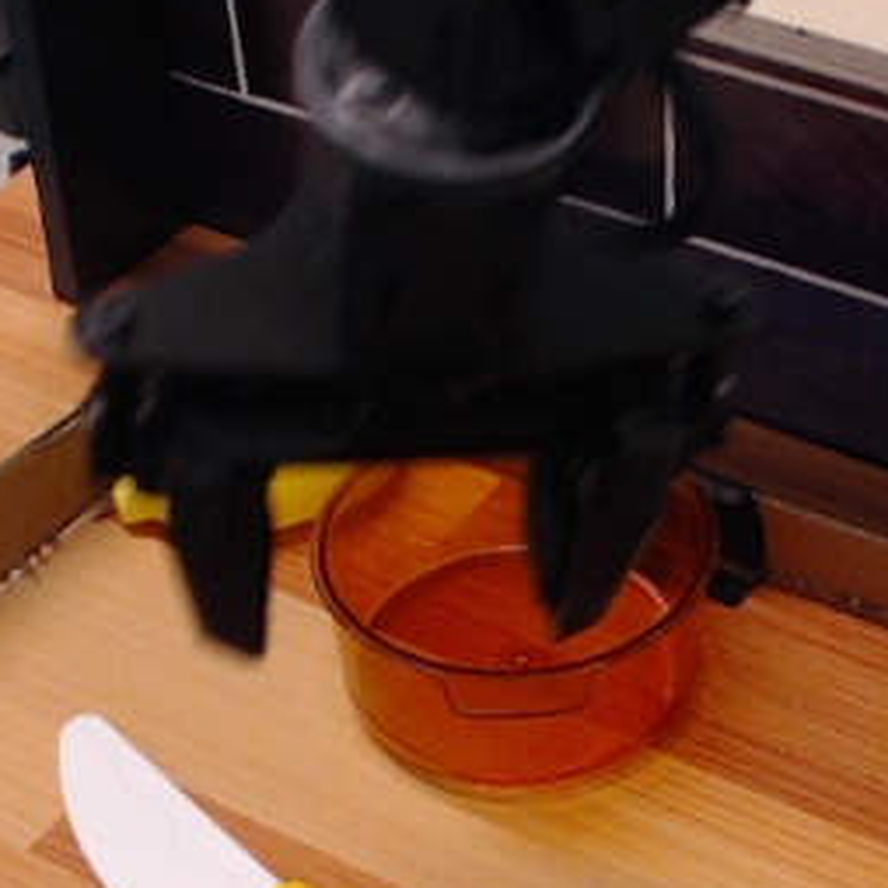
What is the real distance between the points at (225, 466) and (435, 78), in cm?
7.4
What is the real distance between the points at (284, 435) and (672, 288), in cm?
6.3
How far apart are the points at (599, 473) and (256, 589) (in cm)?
5.8
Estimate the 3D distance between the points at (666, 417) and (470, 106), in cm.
7.6
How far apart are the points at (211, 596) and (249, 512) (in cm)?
2.2
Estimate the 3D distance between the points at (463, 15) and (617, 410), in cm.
8.5
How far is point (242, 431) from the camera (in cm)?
31.9
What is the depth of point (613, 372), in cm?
32.8
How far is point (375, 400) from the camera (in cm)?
32.7
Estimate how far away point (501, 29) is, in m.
0.255
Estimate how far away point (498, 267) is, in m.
0.294
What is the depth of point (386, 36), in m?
0.265
